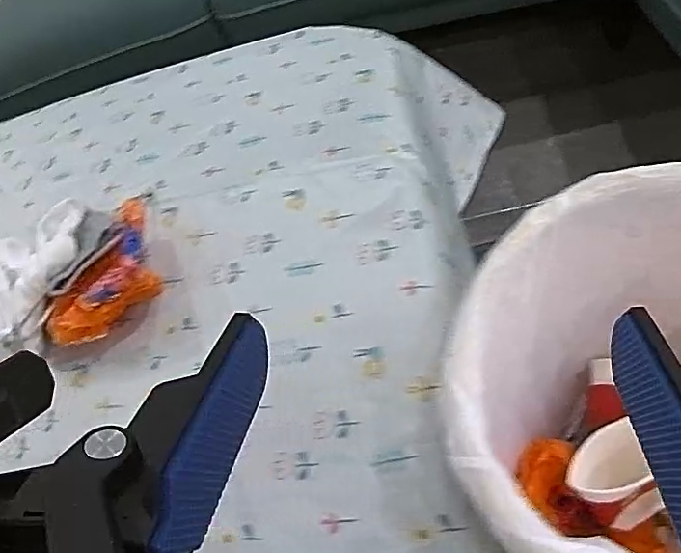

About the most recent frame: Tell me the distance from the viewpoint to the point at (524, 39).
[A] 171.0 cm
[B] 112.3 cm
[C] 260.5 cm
B

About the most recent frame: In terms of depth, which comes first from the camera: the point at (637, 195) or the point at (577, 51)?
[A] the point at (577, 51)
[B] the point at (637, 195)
B

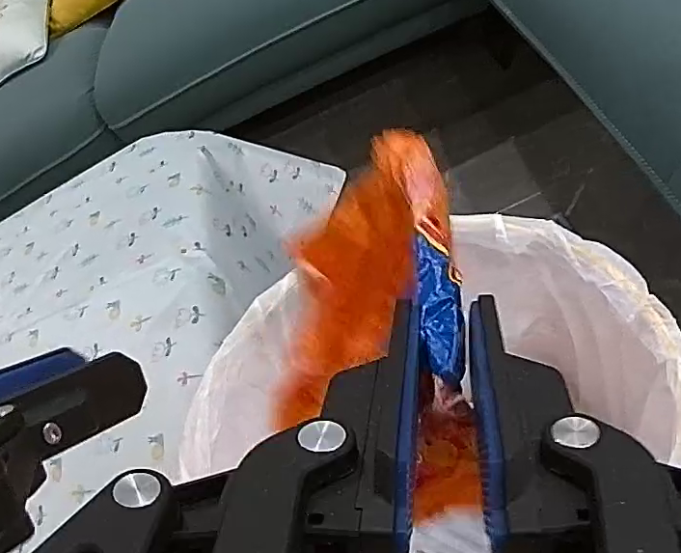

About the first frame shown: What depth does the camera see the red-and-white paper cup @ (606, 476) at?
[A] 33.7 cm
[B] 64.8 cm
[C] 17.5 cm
A

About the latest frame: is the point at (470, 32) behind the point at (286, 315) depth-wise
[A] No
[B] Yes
B

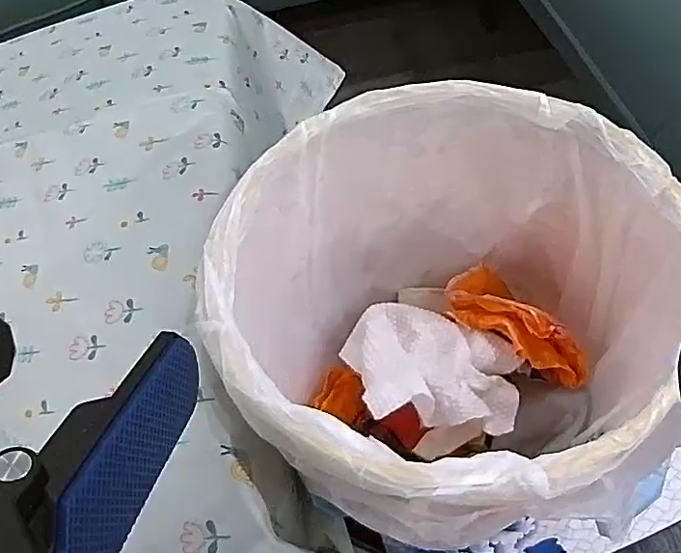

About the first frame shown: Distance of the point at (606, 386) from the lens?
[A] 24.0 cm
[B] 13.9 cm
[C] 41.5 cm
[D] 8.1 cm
C

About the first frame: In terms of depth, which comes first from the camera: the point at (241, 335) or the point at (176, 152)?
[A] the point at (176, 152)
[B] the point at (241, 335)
B

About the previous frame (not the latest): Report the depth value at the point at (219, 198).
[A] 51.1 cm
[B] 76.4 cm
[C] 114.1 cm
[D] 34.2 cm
A

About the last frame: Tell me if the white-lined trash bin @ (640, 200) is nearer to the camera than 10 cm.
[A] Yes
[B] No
B

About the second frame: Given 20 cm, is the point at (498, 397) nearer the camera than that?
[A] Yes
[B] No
A

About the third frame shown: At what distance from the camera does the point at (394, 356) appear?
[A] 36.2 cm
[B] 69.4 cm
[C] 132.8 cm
A

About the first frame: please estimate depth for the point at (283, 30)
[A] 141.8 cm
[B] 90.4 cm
B

